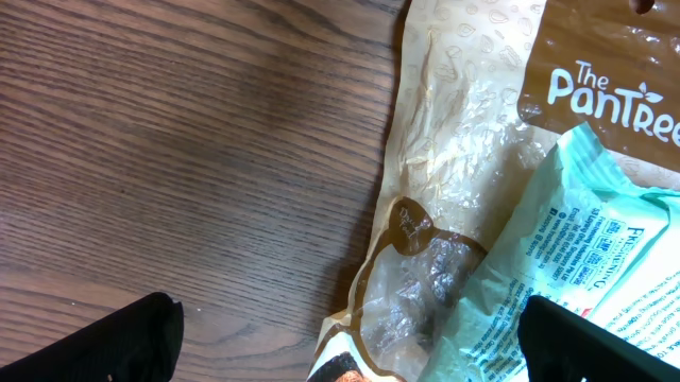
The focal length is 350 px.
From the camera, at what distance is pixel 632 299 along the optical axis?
0.325ft

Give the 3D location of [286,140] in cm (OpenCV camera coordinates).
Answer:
(-2.4, -2.2, 14.9)

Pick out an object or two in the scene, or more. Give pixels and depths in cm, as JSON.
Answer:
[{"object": "brown Pantree snack bag", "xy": [446, 159], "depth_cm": 12.2}, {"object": "teal wipes packet", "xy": [606, 255], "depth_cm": 9.1}]

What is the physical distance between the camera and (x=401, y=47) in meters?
0.13

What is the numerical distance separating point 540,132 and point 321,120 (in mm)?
82

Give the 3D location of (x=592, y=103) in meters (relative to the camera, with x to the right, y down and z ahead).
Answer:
(0.084, -0.030, 0.115)

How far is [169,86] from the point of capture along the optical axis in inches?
5.65

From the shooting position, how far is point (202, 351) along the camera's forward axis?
192mm

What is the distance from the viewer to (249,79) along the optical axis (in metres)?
0.14

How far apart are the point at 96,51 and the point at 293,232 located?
0.11 m

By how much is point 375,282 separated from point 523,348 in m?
0.07

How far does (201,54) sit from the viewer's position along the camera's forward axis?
139 millimetres

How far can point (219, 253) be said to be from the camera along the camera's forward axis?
170mm

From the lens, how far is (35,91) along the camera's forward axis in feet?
0.48

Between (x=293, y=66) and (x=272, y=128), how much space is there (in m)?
0.03

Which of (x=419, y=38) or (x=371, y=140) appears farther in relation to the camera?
(x=371, y=140)

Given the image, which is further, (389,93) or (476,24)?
(389,93)

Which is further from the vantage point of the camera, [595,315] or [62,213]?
[62,213]
